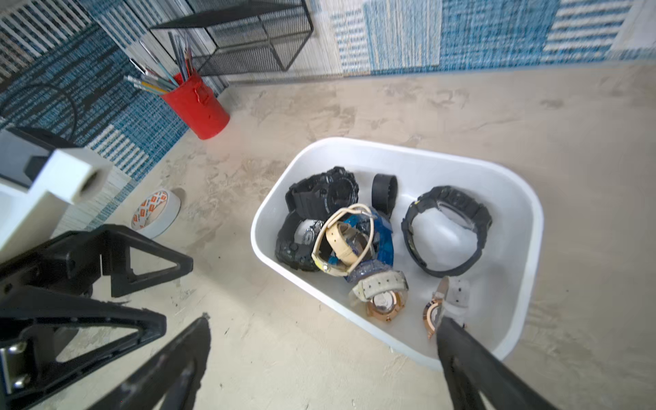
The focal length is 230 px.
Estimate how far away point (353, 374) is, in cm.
21.3
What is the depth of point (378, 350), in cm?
21.7
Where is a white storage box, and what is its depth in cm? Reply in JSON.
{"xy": [424, 168], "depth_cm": 24.4}
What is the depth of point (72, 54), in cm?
48.3
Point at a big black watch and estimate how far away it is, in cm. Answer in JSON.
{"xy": [442, 197], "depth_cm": 21.8}
